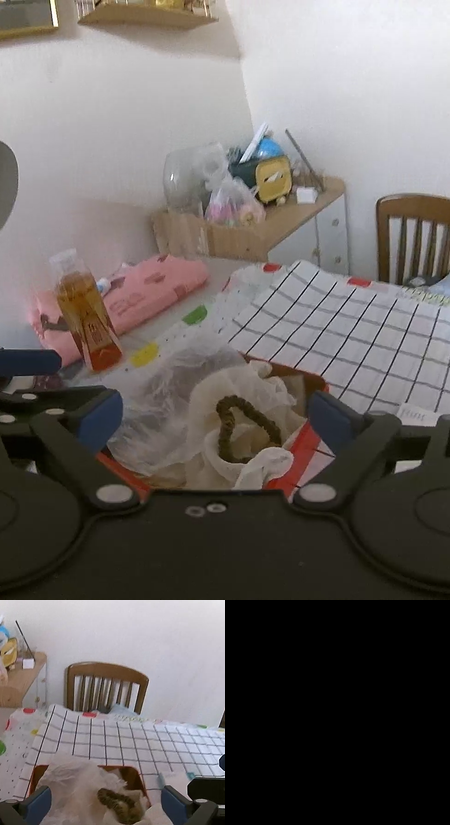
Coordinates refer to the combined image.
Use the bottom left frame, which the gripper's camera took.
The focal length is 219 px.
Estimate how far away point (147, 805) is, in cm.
32.0
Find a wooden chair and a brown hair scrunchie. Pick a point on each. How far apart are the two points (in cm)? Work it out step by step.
Wooden chair: pixel (106, 686), depth ≈ 124.6 cm
Brown hair scrunchie: pixel (118, 801), depth ≈ 30.7 cm
Gap in the image plane ≈ 38.7 cm
Depth gap = 124.6 - 30.7 = 93.9 cm
Straight-line distance = √(gap in the image plane² + depth gap²) = √(38.7² + 93.9²) = 101.6 cm
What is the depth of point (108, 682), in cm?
123.8
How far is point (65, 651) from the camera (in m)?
1.166
